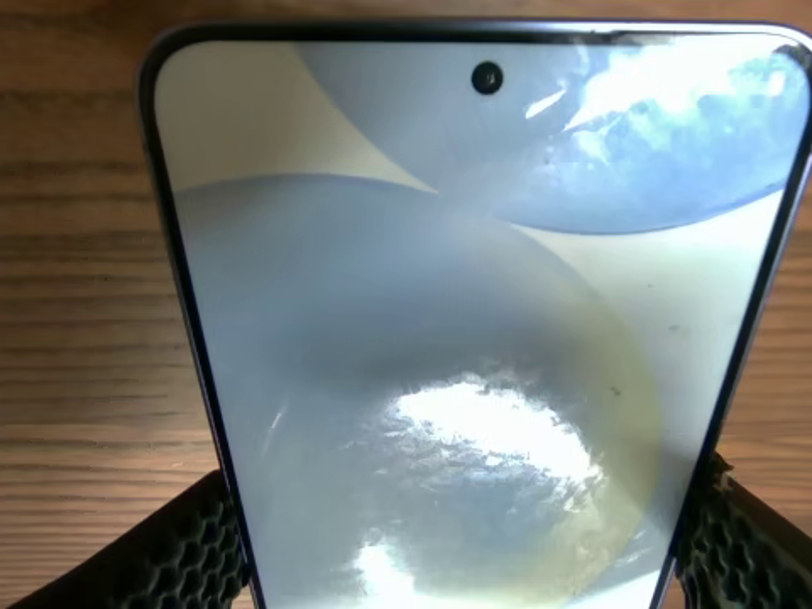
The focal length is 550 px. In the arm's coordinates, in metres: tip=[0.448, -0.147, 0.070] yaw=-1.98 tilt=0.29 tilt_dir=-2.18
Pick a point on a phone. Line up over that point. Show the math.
Phone: at (477, 202)
Going straight down, the gripper lands at: (434, 500)
Offset right in the picture ≈ 0.003 m
Offset up in the picture ≈ 0.055 m
Picture right, in the arm's axes = (cos(yaw), sin(yaw)) = (cos(-1.98), sin(-1.98)) = (-0.398, -0.917)
Picture up, in the arm's axes = (-sin(yaw), cos(yaw)) = (0.917, -0.398)
Move = offset right · picture right + offset up · picture up = 0.003 · (-0.398, -0.917) + 0.055 · (0.917, -0.398) = (0.049, -0.025) m
New position = tip + move = (0.448, -0.147) + (0.049, -0.025) = (0.497, -0.172) m
Distance to move = √(0.049² + (-0.025)²) = 0.055 m
Already lined up (within 0.02 m)? 0.055 ≥ 0.02, so no
